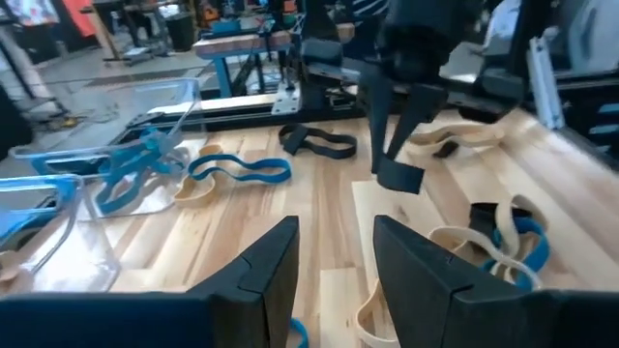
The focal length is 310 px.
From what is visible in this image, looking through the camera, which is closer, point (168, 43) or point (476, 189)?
point (476, 189)

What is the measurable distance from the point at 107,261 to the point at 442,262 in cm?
37.8

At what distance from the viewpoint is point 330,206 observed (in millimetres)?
381

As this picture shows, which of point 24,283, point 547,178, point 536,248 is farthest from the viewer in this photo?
point 547,178

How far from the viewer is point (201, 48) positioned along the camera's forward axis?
145.9 centimetres

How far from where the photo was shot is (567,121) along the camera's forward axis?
1.873 ft

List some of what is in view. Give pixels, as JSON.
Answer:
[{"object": "band", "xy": [398, 176]}]

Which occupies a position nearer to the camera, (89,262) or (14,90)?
(89,262)

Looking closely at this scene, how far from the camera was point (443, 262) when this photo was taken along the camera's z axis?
0.071 metres

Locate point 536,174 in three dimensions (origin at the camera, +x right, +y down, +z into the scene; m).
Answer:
(0.282, -0.003, 0.389)

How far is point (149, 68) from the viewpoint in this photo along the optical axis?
15.190 feet

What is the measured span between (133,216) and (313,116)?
33.6 centimetres

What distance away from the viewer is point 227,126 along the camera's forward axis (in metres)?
0.596

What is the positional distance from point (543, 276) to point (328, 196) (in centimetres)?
23.0

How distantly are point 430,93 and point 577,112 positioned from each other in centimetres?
50.7

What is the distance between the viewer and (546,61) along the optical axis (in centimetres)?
49.6

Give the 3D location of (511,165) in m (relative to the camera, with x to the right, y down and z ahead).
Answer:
(0.263, -0.014, 0.410)

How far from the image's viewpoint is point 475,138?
0.459 m
